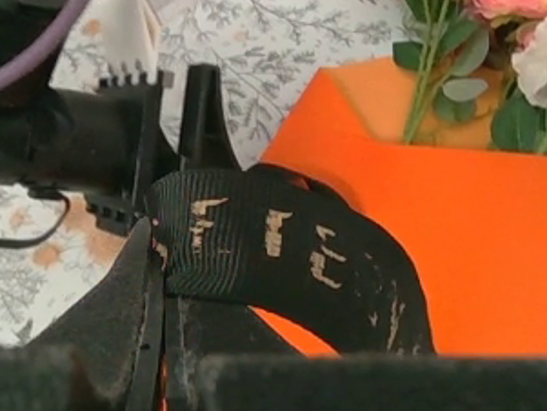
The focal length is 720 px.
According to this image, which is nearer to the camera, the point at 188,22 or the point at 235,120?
the point at 235,120

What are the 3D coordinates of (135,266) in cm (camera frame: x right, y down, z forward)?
(-2.2, 1.0, 11.5)

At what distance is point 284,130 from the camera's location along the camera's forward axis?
50.8 cm

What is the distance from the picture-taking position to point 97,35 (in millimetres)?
621

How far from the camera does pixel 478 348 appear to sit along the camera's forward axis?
0.39 meters

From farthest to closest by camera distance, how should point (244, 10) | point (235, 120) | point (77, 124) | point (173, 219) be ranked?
point (244, 10) > point (235, 120) > point (77, 124) > point (173, 219)

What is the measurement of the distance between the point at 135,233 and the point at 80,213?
1.383 feet

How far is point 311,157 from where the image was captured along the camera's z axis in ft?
1.56

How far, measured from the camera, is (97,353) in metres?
0.08

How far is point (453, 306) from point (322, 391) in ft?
1.24

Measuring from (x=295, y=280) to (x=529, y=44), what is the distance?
37.6 cm

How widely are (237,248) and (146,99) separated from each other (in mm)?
266

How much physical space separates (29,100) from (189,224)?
9.20 inches

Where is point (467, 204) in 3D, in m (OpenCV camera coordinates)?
(0.108, -0.001, 0.423)

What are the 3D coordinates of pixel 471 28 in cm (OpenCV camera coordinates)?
(13.5, -12.2, 50.4)

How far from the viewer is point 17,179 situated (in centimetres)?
35.0

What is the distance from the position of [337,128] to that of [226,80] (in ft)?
0.41

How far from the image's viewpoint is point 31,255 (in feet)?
1.74

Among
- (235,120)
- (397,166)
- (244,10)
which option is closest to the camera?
(397,166)

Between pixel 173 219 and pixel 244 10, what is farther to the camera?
pixel 244 10

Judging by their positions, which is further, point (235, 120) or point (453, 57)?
point (235, 120)

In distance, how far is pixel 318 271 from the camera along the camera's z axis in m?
0.12

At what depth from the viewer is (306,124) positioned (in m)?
0.50
